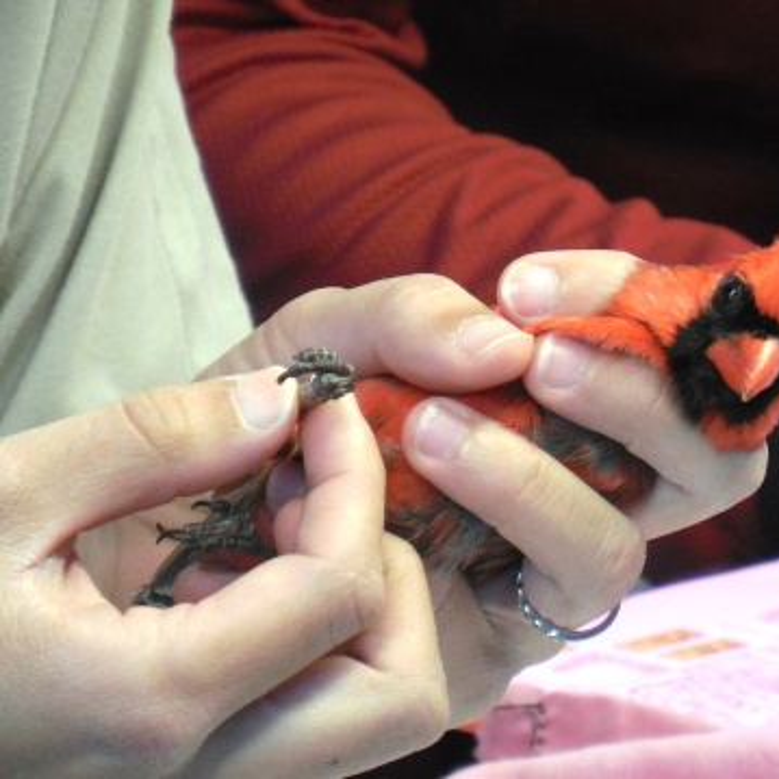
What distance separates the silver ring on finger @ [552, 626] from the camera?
30.0 cm
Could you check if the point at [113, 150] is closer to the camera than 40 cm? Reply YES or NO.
YES
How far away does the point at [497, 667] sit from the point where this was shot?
31.4 cm
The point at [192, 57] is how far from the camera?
41.1 cm
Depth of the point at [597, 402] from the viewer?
27.4 cm
